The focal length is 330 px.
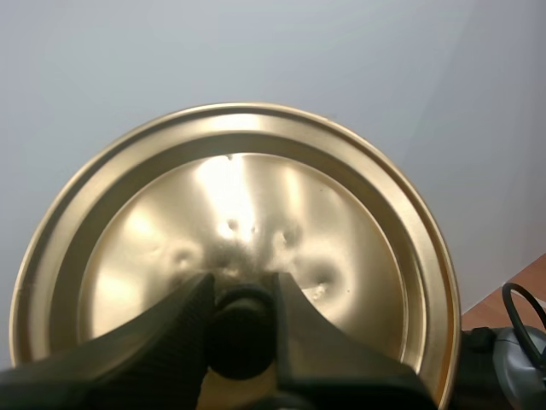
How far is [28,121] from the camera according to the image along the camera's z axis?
0.352m

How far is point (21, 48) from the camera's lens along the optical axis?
0.337 m

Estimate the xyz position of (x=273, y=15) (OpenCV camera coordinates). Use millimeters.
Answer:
(-7, -234, 410)

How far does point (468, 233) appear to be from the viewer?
596 mm

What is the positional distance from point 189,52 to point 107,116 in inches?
4.73

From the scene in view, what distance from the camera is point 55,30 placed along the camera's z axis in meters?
0.343

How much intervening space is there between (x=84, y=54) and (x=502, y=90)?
2.015ft

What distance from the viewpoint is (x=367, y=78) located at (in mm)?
467

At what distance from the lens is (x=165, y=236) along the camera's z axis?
0.143m

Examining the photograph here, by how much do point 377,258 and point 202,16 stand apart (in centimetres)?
36.6

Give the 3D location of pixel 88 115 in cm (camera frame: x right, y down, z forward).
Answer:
(-21.4, -9.9, 36.8)

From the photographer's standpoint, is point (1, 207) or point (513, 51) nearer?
point (1, 207)

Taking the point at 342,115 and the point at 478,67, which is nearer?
the point at 342,115

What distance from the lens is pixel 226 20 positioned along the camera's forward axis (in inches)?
15.51

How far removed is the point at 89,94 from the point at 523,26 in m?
0.651

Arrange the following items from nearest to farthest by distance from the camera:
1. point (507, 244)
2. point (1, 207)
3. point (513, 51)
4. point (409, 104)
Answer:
point (1, 207) < point (409, 104) < point (513, 51) < point (507, 244)

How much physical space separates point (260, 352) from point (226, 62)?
1.222 ft

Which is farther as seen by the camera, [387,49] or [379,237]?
[387,49]

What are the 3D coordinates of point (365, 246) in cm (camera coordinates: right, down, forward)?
(3.8, 1.9, 14.6)

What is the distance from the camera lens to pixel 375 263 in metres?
0.145

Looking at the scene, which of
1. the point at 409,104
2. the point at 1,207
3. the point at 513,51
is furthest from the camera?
the point at 513,51

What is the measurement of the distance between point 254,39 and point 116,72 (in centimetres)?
16.7

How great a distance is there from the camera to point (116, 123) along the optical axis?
37.9 centimetres
